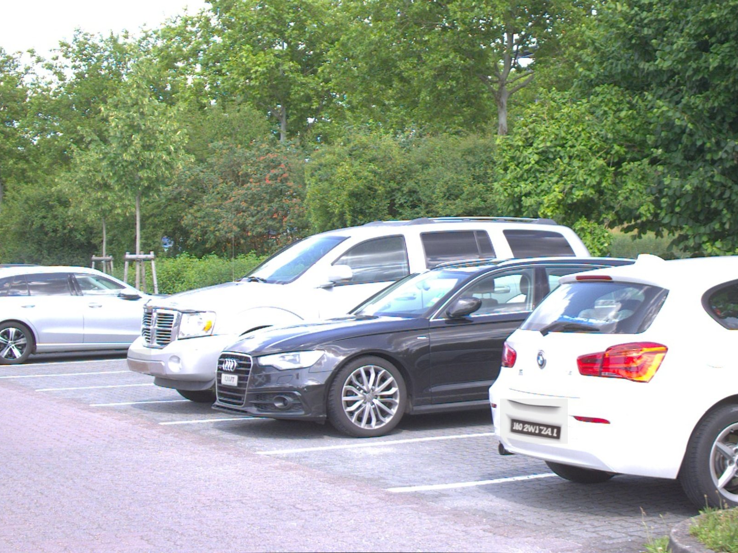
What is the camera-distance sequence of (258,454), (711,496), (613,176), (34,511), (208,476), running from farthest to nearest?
(613,176)
(258,454)
(208,476)
(34,511)
(711,496)

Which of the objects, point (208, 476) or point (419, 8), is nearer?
point (208, 476)

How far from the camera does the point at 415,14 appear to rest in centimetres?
4294

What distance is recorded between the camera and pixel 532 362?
9.40 metres

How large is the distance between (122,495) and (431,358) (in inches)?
146

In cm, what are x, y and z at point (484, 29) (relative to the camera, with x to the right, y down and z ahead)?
(324, -688, 4431)

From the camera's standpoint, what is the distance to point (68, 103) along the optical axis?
70.0m

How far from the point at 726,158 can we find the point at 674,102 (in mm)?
1546

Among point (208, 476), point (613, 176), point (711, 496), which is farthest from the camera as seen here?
point (613, 176)

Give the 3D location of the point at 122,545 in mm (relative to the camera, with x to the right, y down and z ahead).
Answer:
(-1323, 1433, 8469)

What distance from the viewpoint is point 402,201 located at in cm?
3226

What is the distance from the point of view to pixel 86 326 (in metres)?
23.9

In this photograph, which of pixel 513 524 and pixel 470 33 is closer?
pixel 513 524

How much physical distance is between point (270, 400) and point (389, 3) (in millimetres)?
31217

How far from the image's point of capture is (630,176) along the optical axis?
23204 millimetres

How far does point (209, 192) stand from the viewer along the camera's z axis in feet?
135

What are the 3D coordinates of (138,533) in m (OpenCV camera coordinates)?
(-1.31, 1.45, 8.98)

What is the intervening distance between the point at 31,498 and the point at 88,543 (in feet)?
5.65

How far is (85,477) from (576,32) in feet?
108

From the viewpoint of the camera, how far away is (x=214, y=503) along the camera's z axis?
391 inches

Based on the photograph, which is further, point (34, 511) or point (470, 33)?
point (470, 33)

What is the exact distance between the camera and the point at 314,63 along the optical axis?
5856 cm

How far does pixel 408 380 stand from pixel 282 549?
4808mm
